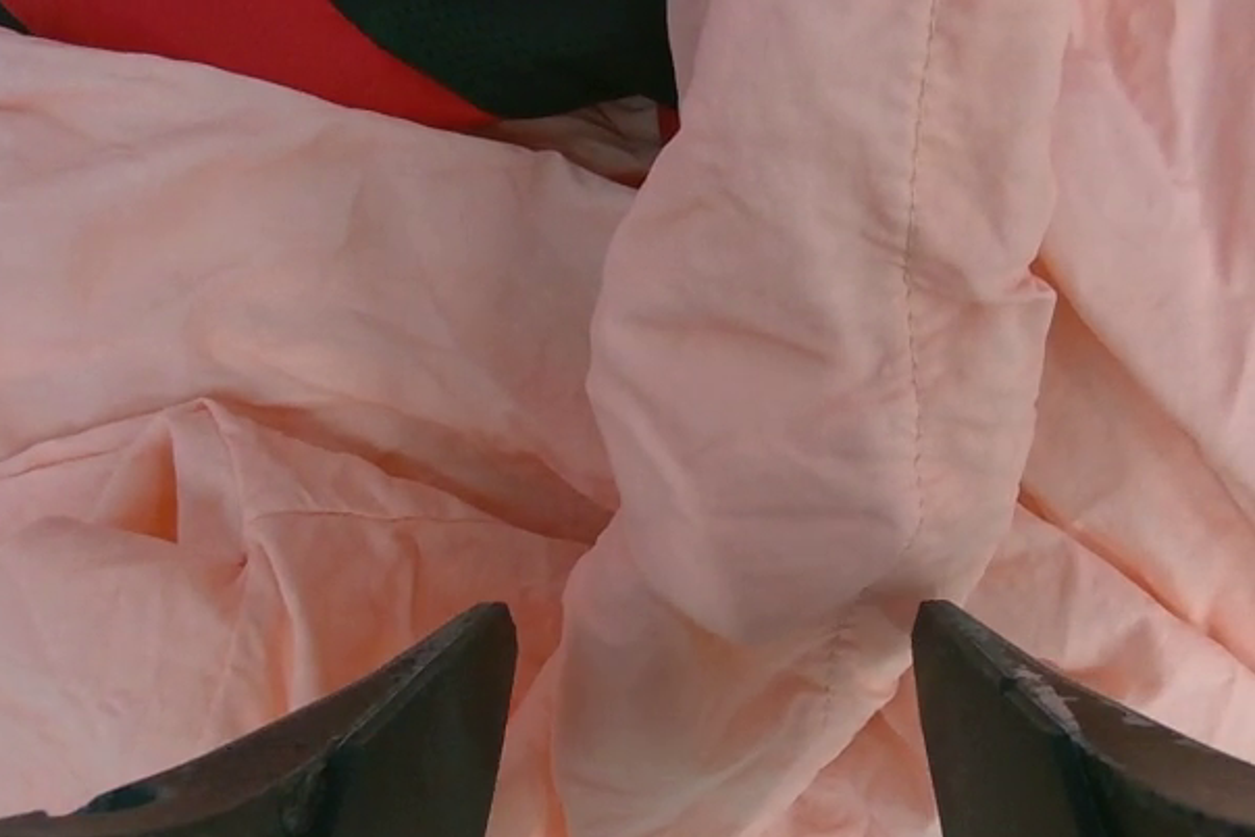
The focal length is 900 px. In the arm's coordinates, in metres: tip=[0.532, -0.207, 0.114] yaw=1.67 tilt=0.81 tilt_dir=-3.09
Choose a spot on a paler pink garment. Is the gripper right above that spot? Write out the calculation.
Paler pink garment: at (302, 375)
Going straight down, the gripper lands at: (712, 615)
Error right in the picture ≈ -0.084 m
Error up in the picture ≈ 0.044 m
Picture right, in the arm's axes = (cos(yaw), sin(yaw)) = (cos(1.67), sin(1.67)) = (-0.099, 0.995)
Picture up, in the arm's axes = (-sin(yaw), cos(yaw)) = (-0.995, -0.099)
Move = error right · picture right + error up · picture up = -0.084 · (-0.099, 0.995) + 0.044 · (-0.995, -0.099) = (-0.035, -0.088) m
Goal = tip + move = (0.532, -0.207) + (-0.035, -0.088) = (0.497, -0.295) m
Distance to move = √((-0.035)² + (-0.088)²) = 0.095 m
Lined up (within 0.02 m)? 0.095 ≥ 0.02, so no
